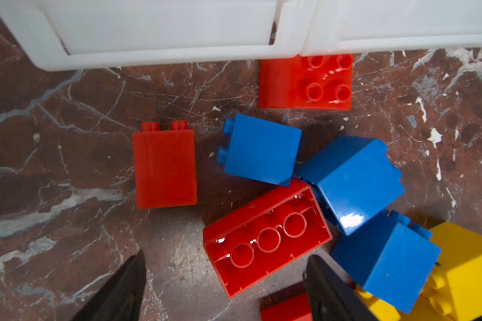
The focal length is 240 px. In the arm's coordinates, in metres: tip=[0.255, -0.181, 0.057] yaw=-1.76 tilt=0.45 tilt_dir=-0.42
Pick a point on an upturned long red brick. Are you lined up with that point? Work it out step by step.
Upturned long red brick: at (266, 241)
Spot straight below the gripper: (215, 232)
Gap right in the picture ~ 0.029 m
Gap up in the picture ~ -0.006 m
Picture right, in the arm's axes = (cos(yaw), sin(yaw)) = (cos(-1.76), sin(-1.76)) = (-0.188, -0.982)
Picture up, in the arm's axes = (-sin(yaw), cos(yaw)) = (0.982, -0.188)
Move = gap right * picture right + gap up * picture up = 0.029 * (-0.188, -0.982) + (-0.006) * (0.982, -0.188) = (-0.011, -0.027) m
Goal = tip + move = (0.255, -0.181) + (-0.011, -0.027) = (0.244, -0.208) m
Distance to move = sqrt((-0.011)**2 + (-0.027)**2) = 0.029 m
Lined up (within 0.02 m)? 0.029 >= 0.02, so no
